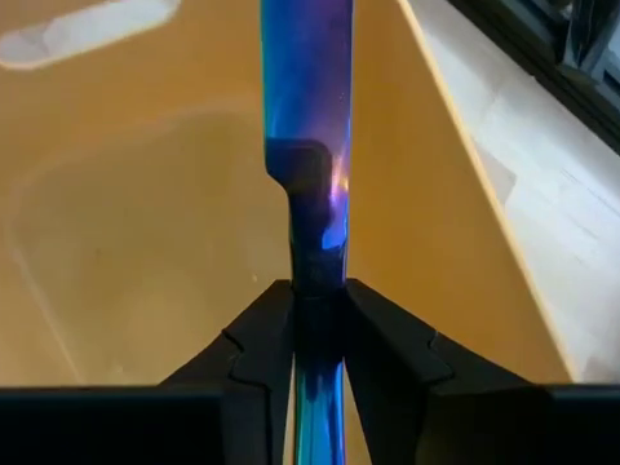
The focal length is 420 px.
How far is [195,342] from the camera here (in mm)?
165

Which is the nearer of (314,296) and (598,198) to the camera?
(314,296)

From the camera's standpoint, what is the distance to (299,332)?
0.095 metres

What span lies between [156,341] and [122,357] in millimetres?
14

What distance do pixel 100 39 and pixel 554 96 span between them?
0.229 m

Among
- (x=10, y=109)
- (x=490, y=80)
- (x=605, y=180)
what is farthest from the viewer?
(x=605, y=180)

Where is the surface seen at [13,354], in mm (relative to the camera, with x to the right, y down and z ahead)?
(-107, 44, 144)

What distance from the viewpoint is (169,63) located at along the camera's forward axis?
0.161 meters

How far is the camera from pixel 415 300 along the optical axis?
19.1 cm

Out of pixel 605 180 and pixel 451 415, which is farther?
pixel 605 180

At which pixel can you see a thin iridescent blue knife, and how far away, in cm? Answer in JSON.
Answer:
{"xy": [309, 116], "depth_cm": 8.4}

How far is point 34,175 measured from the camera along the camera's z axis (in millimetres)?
148

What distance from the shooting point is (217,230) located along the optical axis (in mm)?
169

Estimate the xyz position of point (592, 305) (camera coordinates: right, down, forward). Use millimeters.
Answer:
(156, 40, 241)

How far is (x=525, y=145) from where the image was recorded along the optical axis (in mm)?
230

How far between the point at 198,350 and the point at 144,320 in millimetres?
24

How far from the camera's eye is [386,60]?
0.162 meters

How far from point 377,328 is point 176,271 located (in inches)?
4.21
